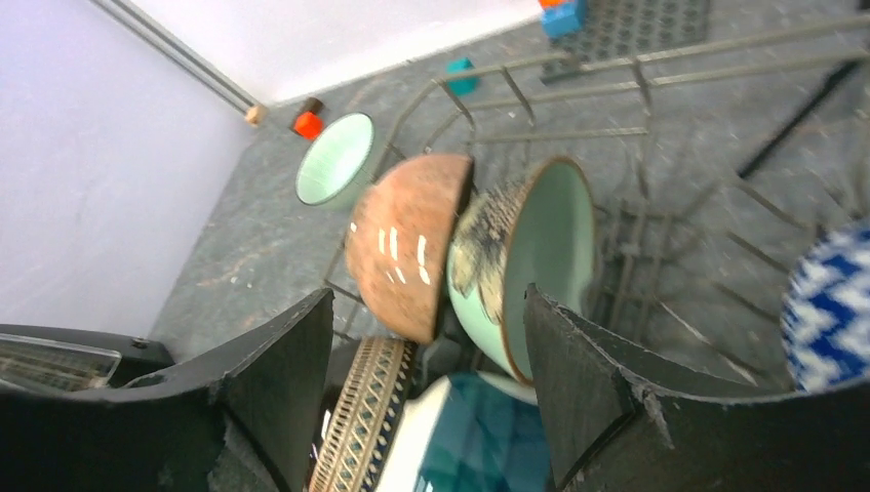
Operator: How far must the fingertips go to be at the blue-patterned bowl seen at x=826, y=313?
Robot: Distance is 13.5 cm.
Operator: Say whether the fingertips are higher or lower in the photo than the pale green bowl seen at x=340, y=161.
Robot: In the photo, the fingertips appear lower than the pale green bowl seen at x=340, y=161.
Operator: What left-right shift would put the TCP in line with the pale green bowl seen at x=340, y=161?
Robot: That's 10.2 cm left.
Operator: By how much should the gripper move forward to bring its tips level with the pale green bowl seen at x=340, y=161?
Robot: That'd be 30.5 cm.
